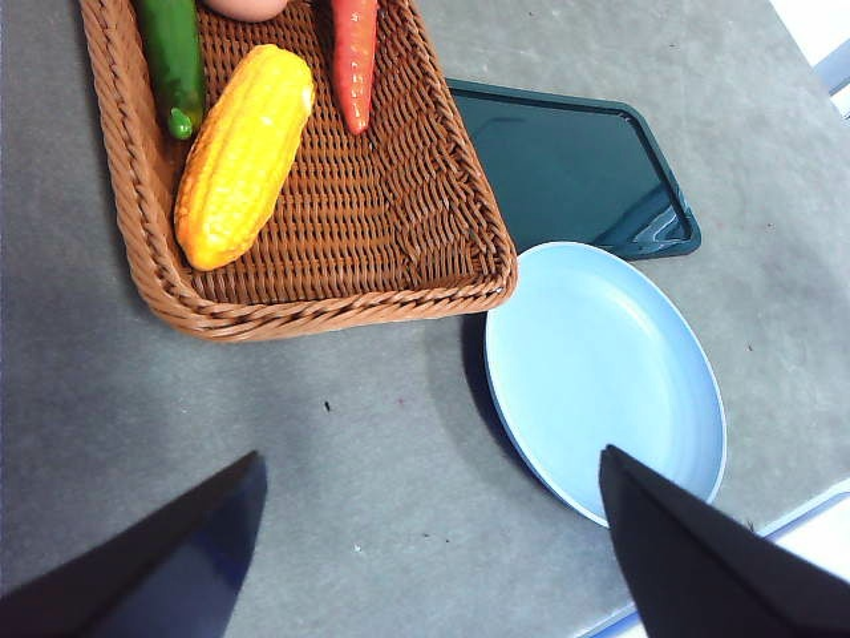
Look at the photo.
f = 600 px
To set a block down between the carrot and the cucumber in the image, which side of the cucumber should it go on, left or right?
Answer: right
Drawing a vertical divider line midway between the cucumber and the carrot, which side of it is the carrot on, left or right?
Answer: right
Hand placement for shoving the corn toward the gripper: right or left side of it, from the camera's view?
Answer: left
